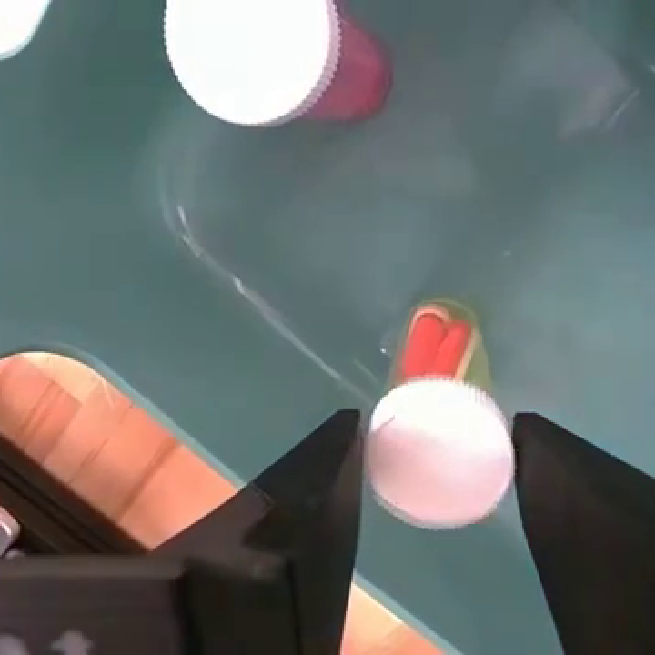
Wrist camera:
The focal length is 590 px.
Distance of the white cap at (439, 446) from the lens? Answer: 100 millimetres
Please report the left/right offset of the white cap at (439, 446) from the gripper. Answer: left: 1 millimetre
